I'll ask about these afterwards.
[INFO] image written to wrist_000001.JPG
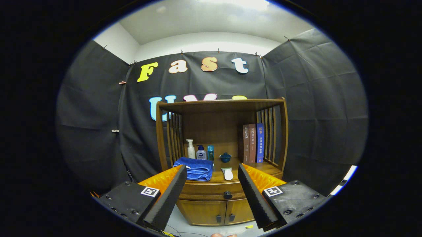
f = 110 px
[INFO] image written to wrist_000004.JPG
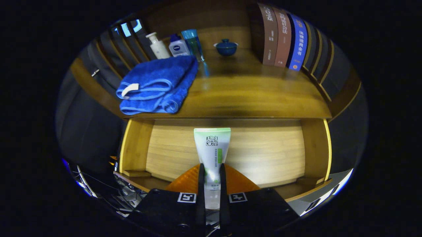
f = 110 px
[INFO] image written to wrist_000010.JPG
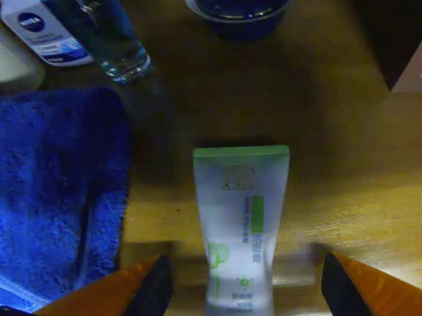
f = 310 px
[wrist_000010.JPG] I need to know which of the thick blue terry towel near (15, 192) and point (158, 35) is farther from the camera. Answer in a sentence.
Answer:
Point (158, 35) is the more distant one.
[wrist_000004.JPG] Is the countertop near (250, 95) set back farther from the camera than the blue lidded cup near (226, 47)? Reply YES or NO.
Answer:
NO
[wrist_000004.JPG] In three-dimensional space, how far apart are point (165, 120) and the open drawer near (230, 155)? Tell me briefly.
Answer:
227 millimetres or so.
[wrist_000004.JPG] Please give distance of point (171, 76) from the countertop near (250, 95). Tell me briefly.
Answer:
156 millimetres or so.
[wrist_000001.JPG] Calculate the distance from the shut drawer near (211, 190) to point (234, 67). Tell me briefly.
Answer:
Just about 1405 millimetres.
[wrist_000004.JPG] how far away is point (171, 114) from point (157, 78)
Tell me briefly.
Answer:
approx 88 millimetres
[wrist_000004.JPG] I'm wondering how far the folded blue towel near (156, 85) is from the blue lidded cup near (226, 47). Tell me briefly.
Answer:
231 millimetres or so.
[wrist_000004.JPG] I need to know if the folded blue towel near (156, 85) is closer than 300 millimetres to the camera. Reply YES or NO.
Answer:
YES
